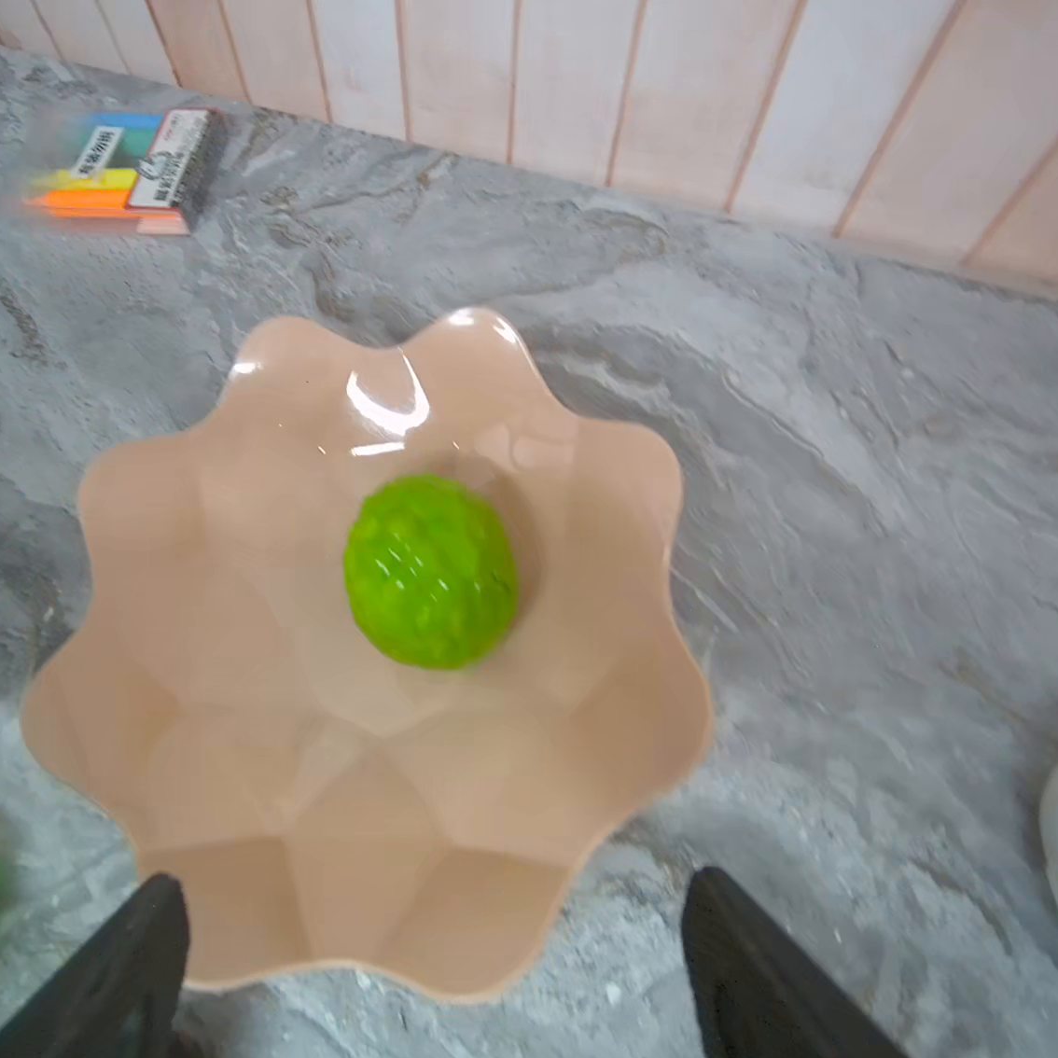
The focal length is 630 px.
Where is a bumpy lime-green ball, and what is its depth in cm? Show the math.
Pixel: (427, 553)
Endpoints: (348, 593), (510, 552)
Apparent size = √((510 − 348)² + (593 − 552)²) = 167 px
True size ≈ 6.5 cm
Depth = focal length × true size / apparent size = 630 × 6.5 / 167 = 24.5 cm
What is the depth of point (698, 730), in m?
0.205
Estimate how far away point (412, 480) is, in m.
0.247
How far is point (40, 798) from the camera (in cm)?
28.7
